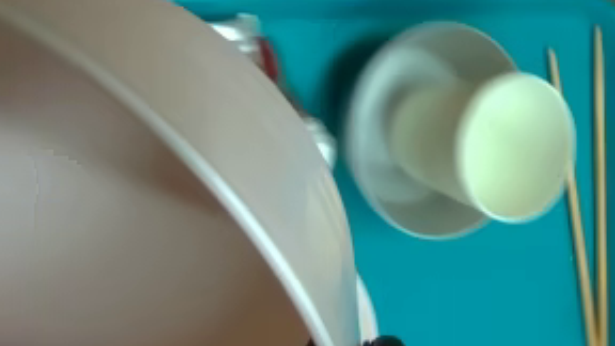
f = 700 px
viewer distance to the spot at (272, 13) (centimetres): 37.6
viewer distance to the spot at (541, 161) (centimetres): 36.2
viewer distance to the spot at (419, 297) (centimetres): 45.0
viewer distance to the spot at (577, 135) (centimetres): 48.4
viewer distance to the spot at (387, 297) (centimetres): 43.8
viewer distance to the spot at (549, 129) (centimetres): 36.0
